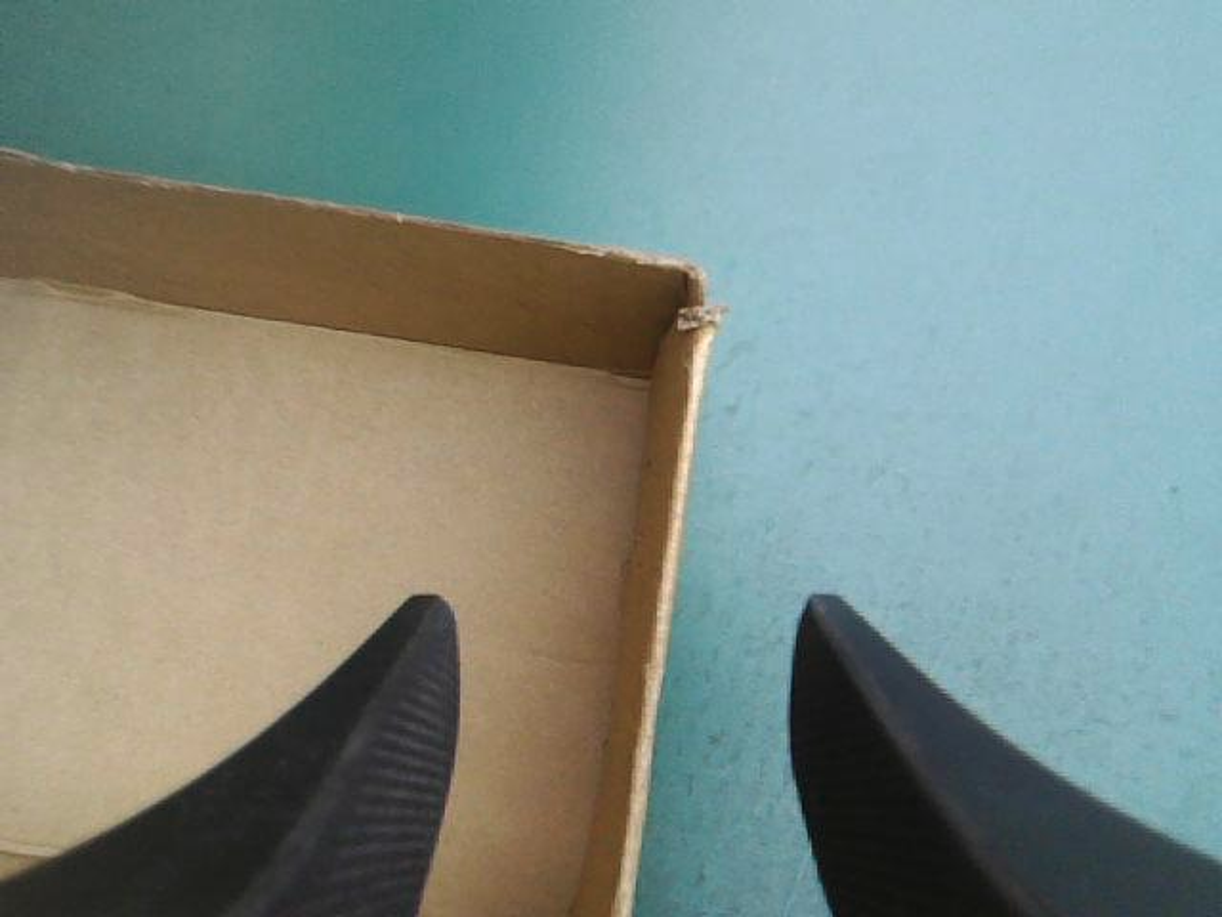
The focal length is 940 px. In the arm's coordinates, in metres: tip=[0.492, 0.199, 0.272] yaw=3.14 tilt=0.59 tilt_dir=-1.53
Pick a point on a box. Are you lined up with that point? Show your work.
Box: at (291, 415)
Where the gripper would land: (624, 646)
Error right in the image ≈ -0.110 m
Error up in the image ≈ 0.072 m
Image right, in the arm's axes = (cos(yaw), sin(yaw)) = (cos(3.14), sin(3.14)) = (-1.000, 0.002)
Image up, in the arm's axes = (-sin(yaw), cos(yaw)) = (-0.002, -1.000)
Move = error right × image right + error up × image up = -0.110 × (-1.000, 0.002) + 0.072 × (-0.002, -1.000) = (0.110, -0.072) m
New position = tip + move = (0.492, 0.199) + (0.110, -0.072) = (0.602, 0.127) m
Distance to move = √(0.110² + (-0.072)²) = 0.131 m
Lined up (within 0.02 m)? 0.131 ≥ 0.02, so no
